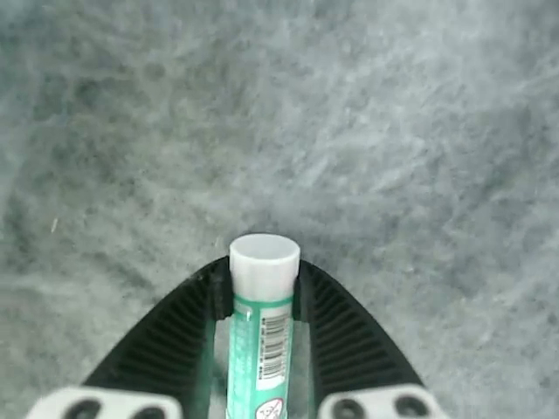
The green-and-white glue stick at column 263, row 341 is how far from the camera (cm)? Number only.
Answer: 11.7
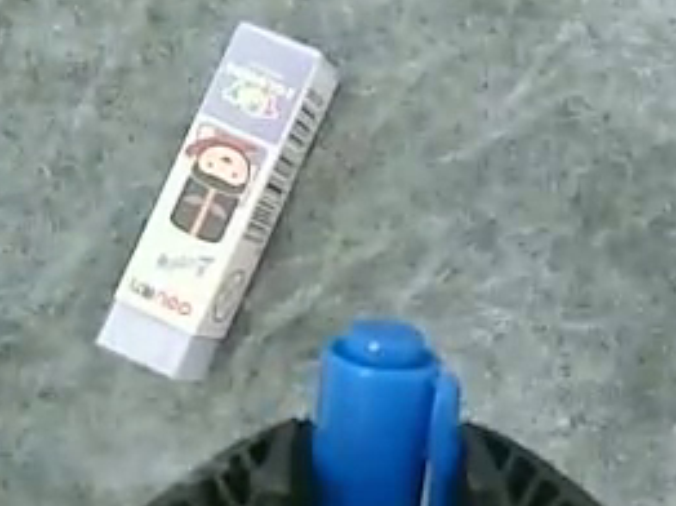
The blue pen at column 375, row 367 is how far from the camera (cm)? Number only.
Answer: 12.3
